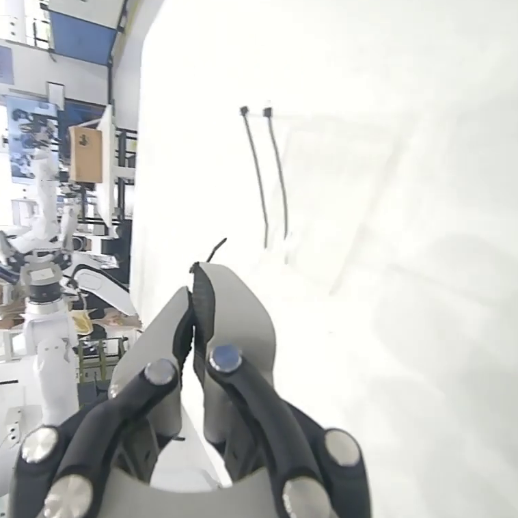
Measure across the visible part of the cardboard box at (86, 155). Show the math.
True size ≈ 28.9 cm
Endpoints: (86, 128), (86, 182)
Size in pixels = 182 − 128 = 54 px
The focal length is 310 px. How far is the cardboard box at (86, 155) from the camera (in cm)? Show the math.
Distance = focal length × true size ÷ size in pixels = 310 × 28.9 ÷ 54 = 165.9 cm
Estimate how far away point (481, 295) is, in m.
0.110
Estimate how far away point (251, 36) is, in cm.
25.1
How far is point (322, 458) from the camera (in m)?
0.067
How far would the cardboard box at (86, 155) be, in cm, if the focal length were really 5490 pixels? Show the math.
Distance = focal length × true size ÷ size in pixels = 5490 × 28.9 ÷ 54 = 2938.2 cm
